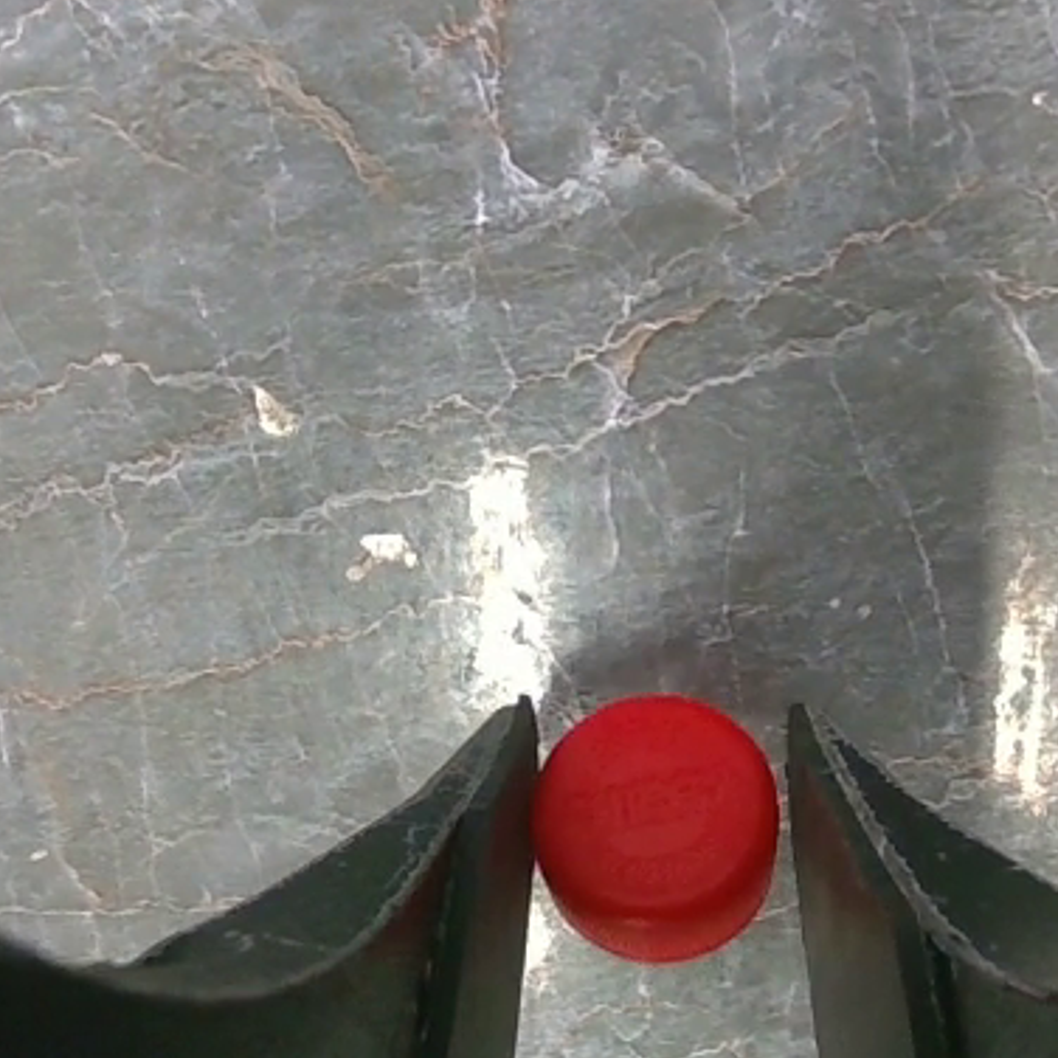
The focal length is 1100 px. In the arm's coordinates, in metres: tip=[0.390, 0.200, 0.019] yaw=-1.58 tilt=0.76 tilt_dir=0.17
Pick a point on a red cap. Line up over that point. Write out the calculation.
Red cap: pixel (659, 806)
Where the gripper would land: (667, 735)
Offset right in the image ≈ 0.001 m
Offset up in the image ≈ -0.006 m
Image right, in the arm's axes = (cos(yaw), sin(yaw)) = (cos(-1.58), sin(-1.58)) = (-0.009, -1.000)
Image up, in the arm's axes = (-sin(yaw), cos(yaw)) = (1.000, -0.009)
Move = offset right * image right + offset up * image up = 0.001 * (-0.009, -1.000) + (-0.006) * (1.000, -0.009) = (-0.006, -0.001) m
New position = tip + move = (0.390, 0.200) + (-0.006, -0.001) = (0.384, 0.199) m
Length of the move = sqrt((-0.006)^2 + (-0.001)^2) = 0.006 m
Lined up before the move (within 0.02 m)? 0.006 < 0.02, so yes
